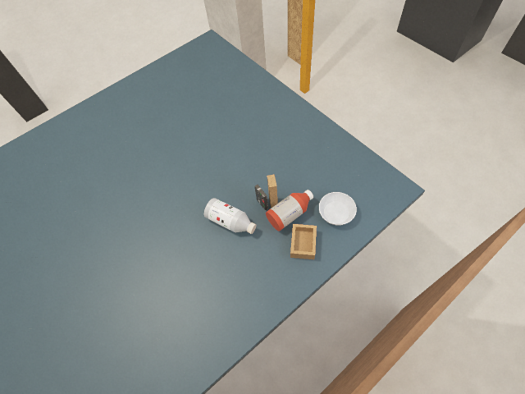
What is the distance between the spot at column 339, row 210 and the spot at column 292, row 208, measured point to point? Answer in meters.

about 0.154 metres

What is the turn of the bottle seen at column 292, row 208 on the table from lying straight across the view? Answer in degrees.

about 38 degrees

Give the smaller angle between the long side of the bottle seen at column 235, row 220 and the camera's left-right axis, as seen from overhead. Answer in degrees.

about 29 degrees

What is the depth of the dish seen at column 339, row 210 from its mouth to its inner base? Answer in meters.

about 0.027 metres

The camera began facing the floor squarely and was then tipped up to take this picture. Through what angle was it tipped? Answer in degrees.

about 30 degrees

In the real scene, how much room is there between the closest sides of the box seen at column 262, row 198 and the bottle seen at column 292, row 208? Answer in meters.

about 0.022 metres

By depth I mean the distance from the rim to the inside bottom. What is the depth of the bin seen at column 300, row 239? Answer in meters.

about 0.026 metres

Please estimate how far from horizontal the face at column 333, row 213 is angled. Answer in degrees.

about 0 degrees

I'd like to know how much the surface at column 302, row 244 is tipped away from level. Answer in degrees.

about 0 degrees

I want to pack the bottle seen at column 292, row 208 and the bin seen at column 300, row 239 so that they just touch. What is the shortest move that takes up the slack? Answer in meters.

about 0.010 metres

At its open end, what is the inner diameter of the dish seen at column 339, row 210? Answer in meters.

about 0.105 metres

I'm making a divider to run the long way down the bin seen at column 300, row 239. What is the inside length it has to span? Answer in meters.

about 0.073 metres

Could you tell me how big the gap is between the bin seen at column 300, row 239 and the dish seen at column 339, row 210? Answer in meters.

about 0.033 metres

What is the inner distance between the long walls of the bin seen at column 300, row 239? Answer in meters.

about 0.050 metres

